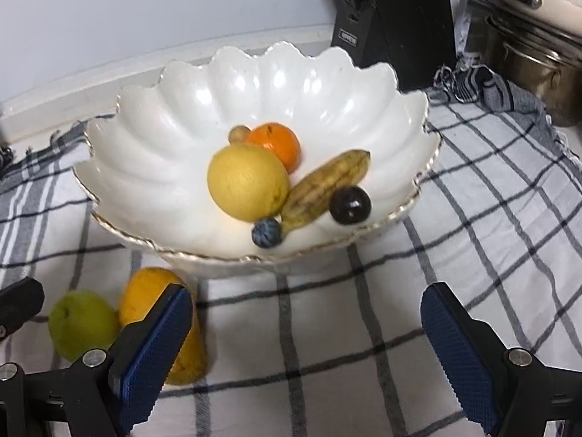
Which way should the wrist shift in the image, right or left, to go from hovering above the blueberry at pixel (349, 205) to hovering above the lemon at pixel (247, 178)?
left

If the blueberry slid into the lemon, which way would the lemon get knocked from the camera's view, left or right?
left

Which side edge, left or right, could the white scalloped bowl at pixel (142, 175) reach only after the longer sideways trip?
right

